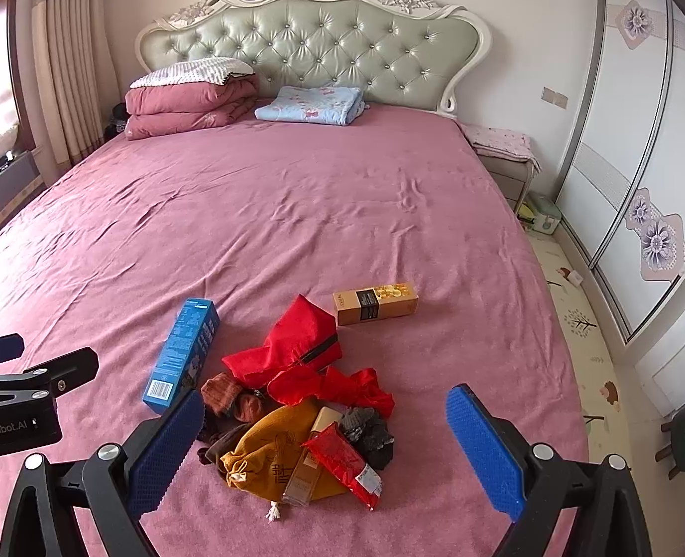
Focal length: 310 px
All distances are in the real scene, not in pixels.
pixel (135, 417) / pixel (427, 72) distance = 72.4 inches
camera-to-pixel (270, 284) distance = 19.9 inches
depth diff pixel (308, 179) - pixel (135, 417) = 19.3 inches
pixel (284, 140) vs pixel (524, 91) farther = pixel (524, 91)
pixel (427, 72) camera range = 53.3 inches
